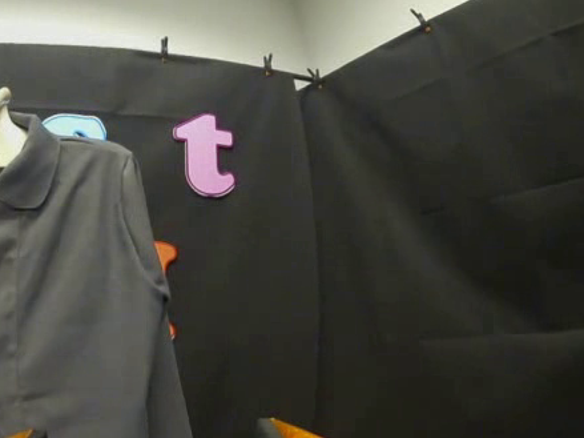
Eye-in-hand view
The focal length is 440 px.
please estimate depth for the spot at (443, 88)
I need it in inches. 46.1 inches from the camera.
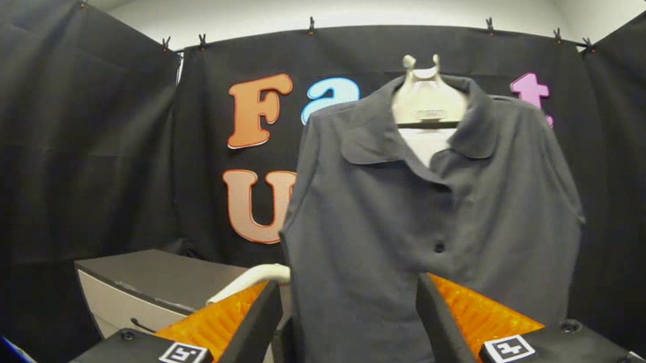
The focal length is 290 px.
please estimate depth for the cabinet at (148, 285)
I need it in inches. 19.1 inches from the camera.
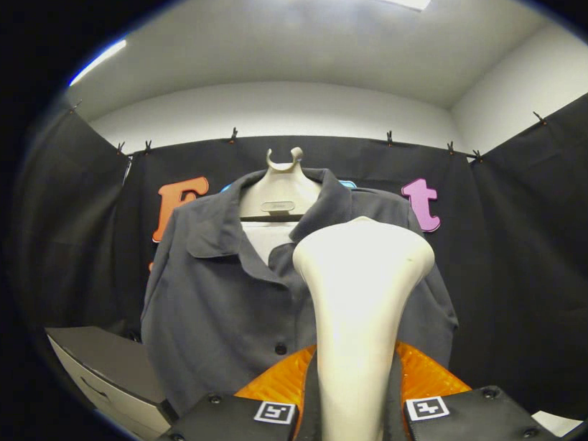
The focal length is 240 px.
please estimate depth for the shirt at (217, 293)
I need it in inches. 11.3 inches from the camera.
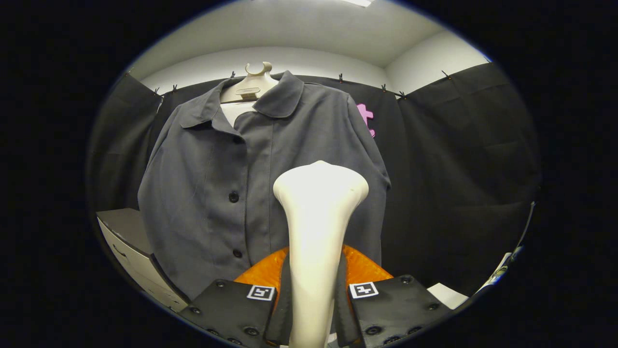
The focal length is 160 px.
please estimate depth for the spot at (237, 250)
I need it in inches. 7.5 inches from the camera.
